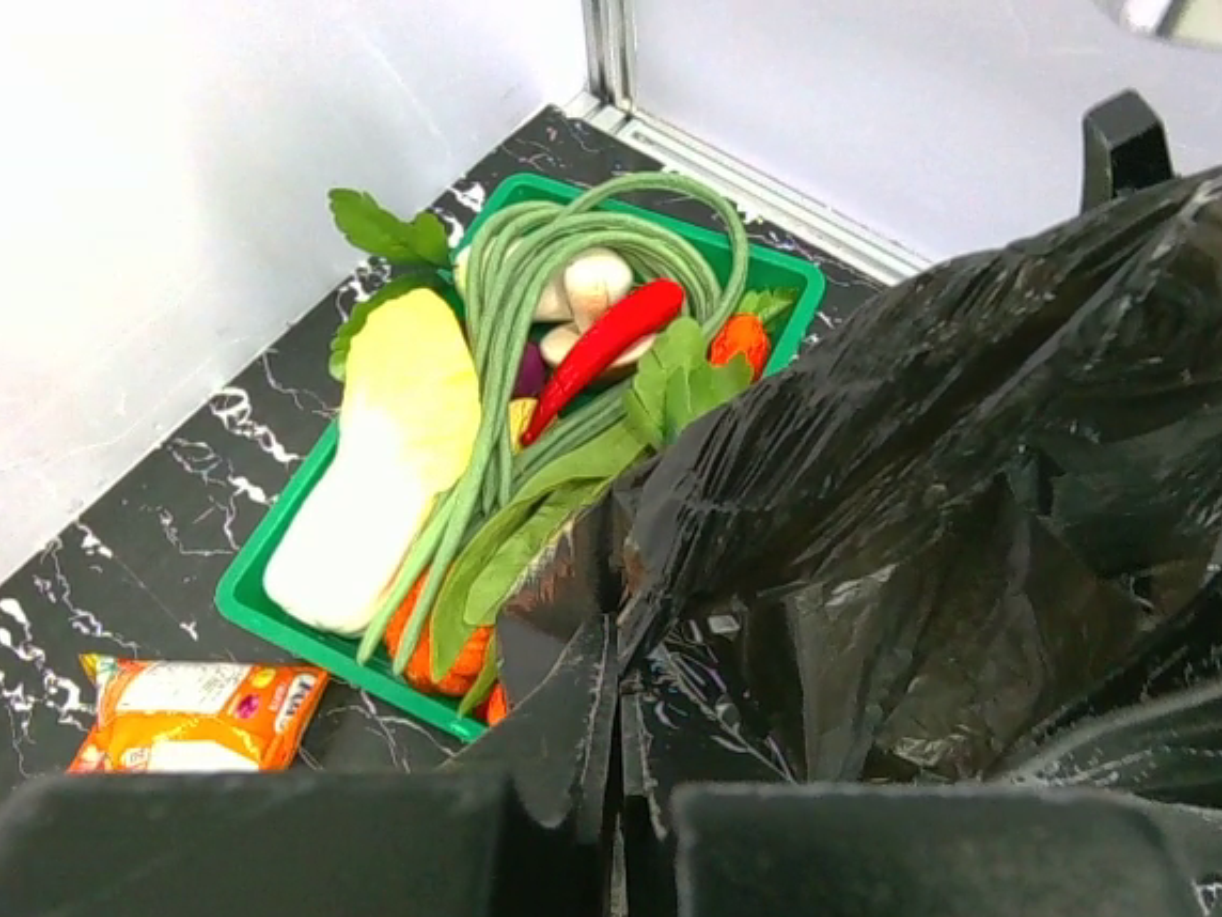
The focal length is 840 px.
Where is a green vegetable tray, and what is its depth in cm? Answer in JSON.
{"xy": [285, 635], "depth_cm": 47.3}
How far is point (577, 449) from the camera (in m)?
0.513
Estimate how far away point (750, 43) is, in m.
0.630
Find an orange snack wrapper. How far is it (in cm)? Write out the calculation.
Location: (195, 717)
Edges: (97, 714), (307, 725)
Size in pixels = √((307 - 97)² + (725 - 714)²) = 210 px
Actual size ≈ 11.8 cm
Distance from the camera = focal length · actual size / size in pixels = 840 · 11.8 / 210 = 47.2 cm
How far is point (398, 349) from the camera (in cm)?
48.6
